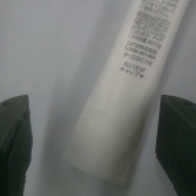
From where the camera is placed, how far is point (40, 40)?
0.13 m

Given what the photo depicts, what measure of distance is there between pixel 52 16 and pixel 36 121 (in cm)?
4.8

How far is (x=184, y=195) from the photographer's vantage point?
83 mm

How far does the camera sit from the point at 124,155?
11.4cm

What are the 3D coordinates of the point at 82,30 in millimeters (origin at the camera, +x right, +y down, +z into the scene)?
(-7, -30, 132)

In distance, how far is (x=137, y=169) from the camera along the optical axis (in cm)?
12.6

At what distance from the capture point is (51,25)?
0.437 feet

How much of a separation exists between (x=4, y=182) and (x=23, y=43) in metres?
0.08

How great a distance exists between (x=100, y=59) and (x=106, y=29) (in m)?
0.01

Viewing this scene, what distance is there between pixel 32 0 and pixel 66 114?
55 millimetres

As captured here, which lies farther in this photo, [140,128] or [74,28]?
[74,28]

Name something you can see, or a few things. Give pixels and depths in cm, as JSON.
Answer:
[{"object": "white rectangular plastic tube", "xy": [134, 65], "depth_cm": 11.5}]

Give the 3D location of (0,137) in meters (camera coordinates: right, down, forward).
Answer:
(-0.024, 0.010, 0.072)

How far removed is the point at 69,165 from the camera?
0.13 m

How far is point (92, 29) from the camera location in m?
0.13

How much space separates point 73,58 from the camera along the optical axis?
0.431 ft

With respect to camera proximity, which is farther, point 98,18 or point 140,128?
point 98,18
